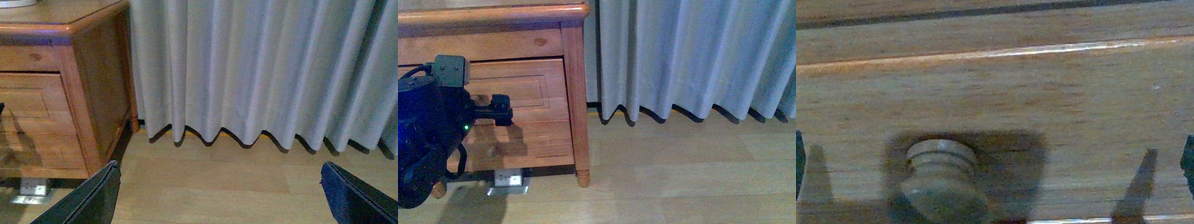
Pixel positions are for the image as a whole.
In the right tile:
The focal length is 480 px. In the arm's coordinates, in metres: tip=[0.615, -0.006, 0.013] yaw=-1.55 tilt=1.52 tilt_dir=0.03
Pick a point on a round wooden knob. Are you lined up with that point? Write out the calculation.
Round wooden knob: pixel (939, 190)
Where the gripper would land, going straight down: (990, 150)
Error right in the picture ≈ -0.012 m
Error up in the picture ≈ -0.002 m
Picture right, in the arm's axes = (cos(yaw), sin(yaw)) = (cos(-1.55), sin(-1.55)) = (0.021, -1.000)
Picture up, in the arm's axes = (-sin(yaw), cos(yaw)) = (1.000, 0.021)
Move = error right × picture right + error up × picture up = -0.012 × (0.021, -1.000) + (-0.002) × (1.000, 0.021) = (-0.002, 0.012) m
Target = tip + move = (0.615, -0.006) + (-0.002, 0.012) = (0.613, 0.006) m
Distance to move = √((-0.002)² + 0.012²) = 0.012 m
Lined up (within 0.02 m)? 0.012 < 0.02, so yes
